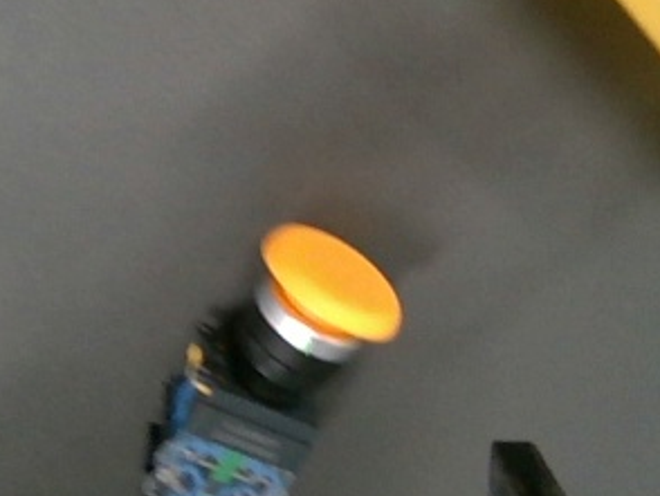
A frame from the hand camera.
What distance is the yellow button at (331, 286) from the camera at (centimeters)? Just the number.
20.1
What gripper opening do I need for the yellow button at (331, 286) (centimeters)? Just the number.
3.8
